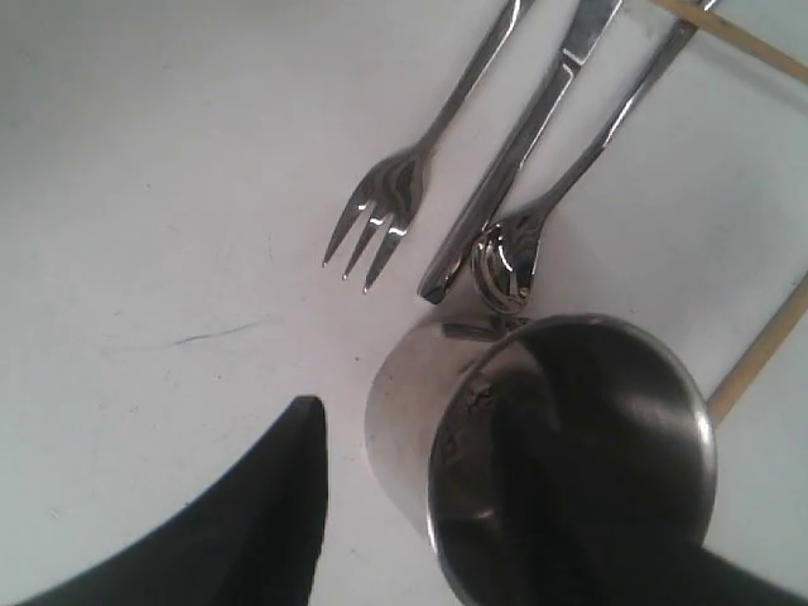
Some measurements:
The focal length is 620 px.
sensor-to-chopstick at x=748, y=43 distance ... 27.2 centimetres
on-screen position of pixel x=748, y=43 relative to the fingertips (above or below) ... above
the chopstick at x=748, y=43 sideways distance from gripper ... right: 14.8 centimetres
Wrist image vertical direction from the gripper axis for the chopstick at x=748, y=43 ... up
